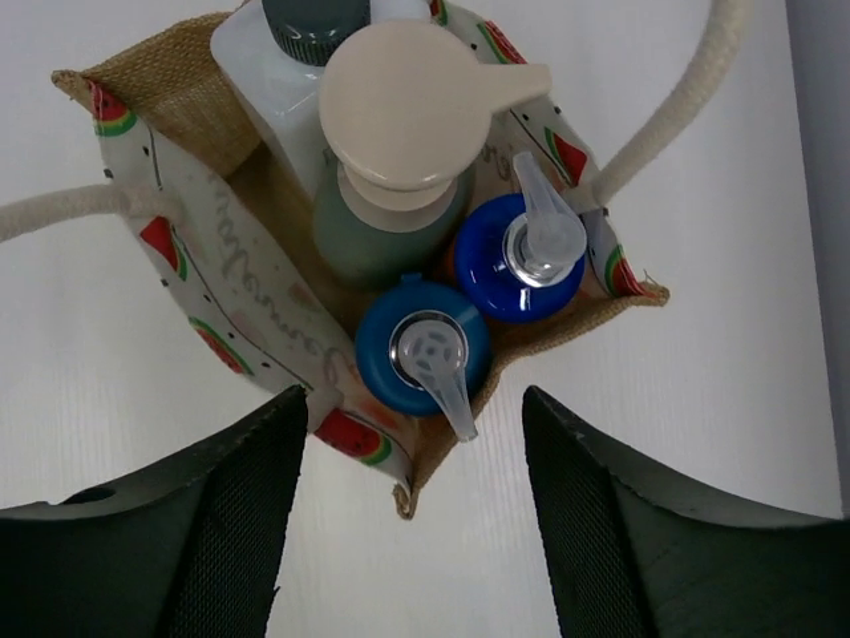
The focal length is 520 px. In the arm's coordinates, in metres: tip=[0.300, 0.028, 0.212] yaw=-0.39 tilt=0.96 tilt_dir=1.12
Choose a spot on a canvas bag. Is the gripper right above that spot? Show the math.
Canvas bag: at (217, 213)
Going straight down, the gripper lands at: (405, 388)
Error right in the image: about -0.089 m
Error up in the image: about 0.083 m
Image right, in the arm's axes = (cos(yaw), sin(yaw)) = (cos(-0.39), sin(-0.39)) = (0.925, -0.380)
Image up, in the arm's axes = (-sin(yaw), cos(yaw)) = (0.380, 0.925)
Move = error right * image right + error up * image up = -0.089 * (0.925, -0.380) + 0.083 * (0.380, 0.925) = (-0.051, 0.111) m
New position = tip + move = (0.300, 0.028) + (-0.051, 0.111) = (0.249, 0.139) m
Distance to move = sqrt((-0.051)^2 + 0.111^2) = 0.122 m
Lined up (within 0.02 m)? 0.122 >= 0.02, so no
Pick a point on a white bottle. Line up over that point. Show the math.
White bottle: at (272, 47)
Going straight down, the gripper lands at: (405, 388)
Error right in the image: about -0.048 m
Error up in the image: about 0.119 m
Image right, in the arm's axes = (cos(yaw), sin(yaw)) = (cos(-0.39), sin(-0.39)) = (0.925, -0.380)
Image up, in the arm's axes = (-sin(yaw), cos(yaw)) = (0.380, 0.925)
Move = error right * image right + error up * image up = -0.048 * (0.925, -0.380) + 0.119 * (0.380, 0.925) = (0.001, 0.128) m
New position = tip + move = (0.300, 0.028) + (0.001, 0.128) = (0.301, 0.156) m
Distance to move = sqrt(0.001^2 + 0.128^2) = 0.128 m
Lined up before moving (within 0.02 m)? 0.128 >= 0.02, so no
